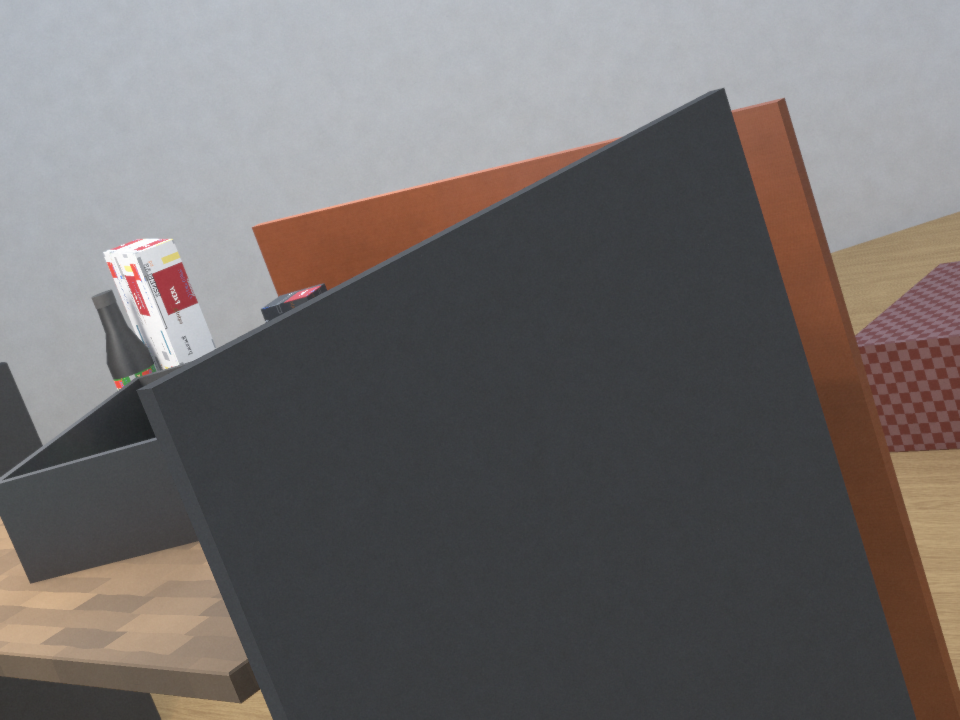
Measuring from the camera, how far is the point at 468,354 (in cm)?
138.0

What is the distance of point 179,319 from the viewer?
6.608 feet

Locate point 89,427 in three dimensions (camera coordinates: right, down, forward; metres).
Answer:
(-0.480, 0.083, 1.874)

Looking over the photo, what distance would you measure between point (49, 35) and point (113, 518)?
12.791 ft

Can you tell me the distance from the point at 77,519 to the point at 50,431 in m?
4.039

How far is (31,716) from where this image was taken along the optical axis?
119.08 inches

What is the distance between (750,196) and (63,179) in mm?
4004

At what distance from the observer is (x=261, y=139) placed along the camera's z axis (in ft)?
17.180

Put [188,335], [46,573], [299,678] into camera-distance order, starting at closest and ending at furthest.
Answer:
[299,678], [46,573], [188,335]

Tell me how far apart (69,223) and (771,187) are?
151.49 inches

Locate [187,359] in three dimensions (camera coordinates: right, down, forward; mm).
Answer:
(-388, -1, 2023)

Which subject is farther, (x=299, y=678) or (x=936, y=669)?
(x=936, y=669)

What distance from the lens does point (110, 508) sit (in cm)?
164.9

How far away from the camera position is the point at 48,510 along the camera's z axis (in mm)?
1667

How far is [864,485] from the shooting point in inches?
80.72

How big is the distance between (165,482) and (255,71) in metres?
3.748

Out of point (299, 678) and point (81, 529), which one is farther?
point (81, 529)

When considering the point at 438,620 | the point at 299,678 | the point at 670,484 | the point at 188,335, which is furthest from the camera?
the point at 188,335

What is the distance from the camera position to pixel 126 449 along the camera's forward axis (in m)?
1.622

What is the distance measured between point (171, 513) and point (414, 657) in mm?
442

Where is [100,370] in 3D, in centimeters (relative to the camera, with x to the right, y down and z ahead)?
(-136.3, 3.8, 547.4)

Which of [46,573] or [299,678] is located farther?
[46,573]

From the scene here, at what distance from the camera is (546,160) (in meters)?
2.172
